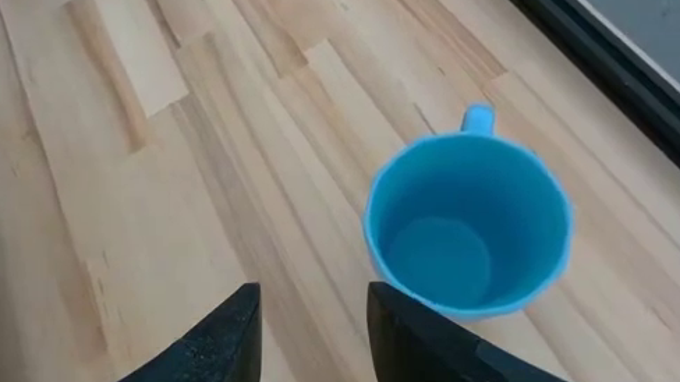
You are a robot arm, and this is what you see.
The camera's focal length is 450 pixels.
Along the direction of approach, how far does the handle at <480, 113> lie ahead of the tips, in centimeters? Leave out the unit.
14.5
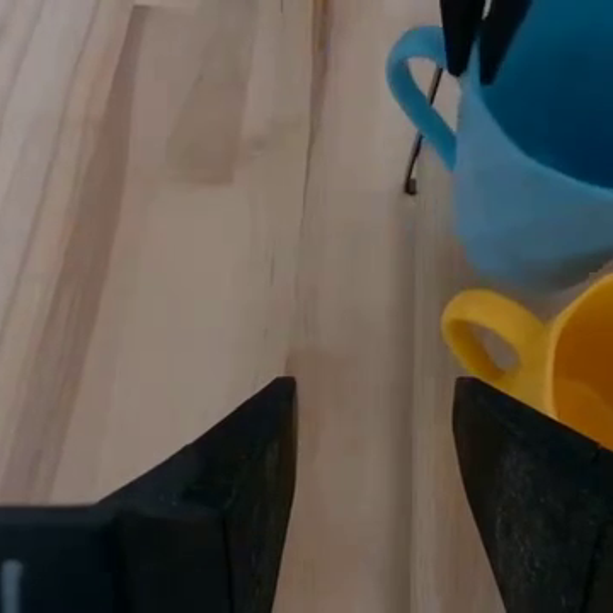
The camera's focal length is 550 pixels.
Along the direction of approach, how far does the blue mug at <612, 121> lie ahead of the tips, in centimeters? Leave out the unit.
13.1
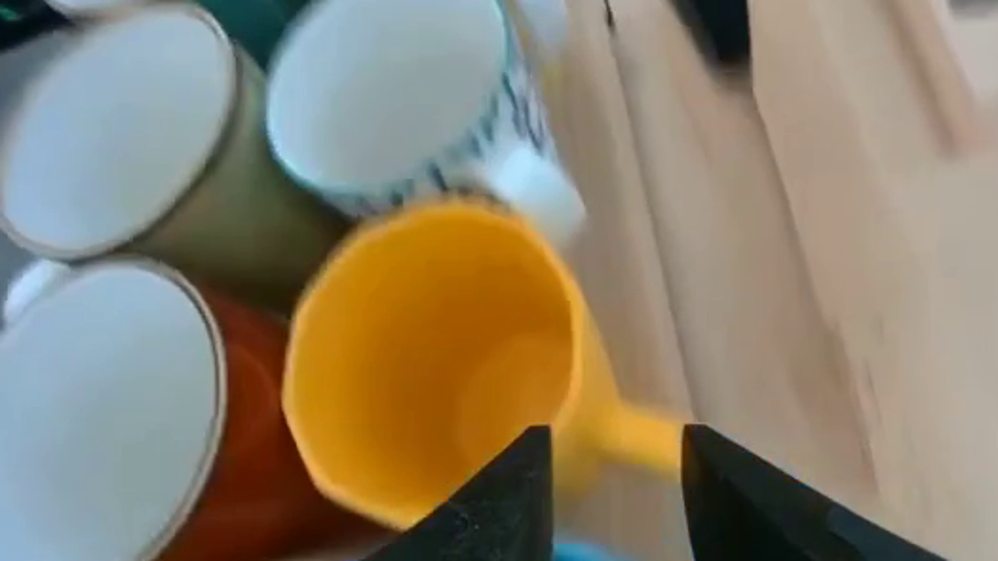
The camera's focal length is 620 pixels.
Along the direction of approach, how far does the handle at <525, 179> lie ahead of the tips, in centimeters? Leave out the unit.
8.0
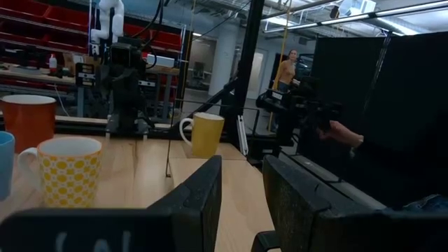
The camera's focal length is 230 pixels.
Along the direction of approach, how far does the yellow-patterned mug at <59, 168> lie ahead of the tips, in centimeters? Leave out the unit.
17.7
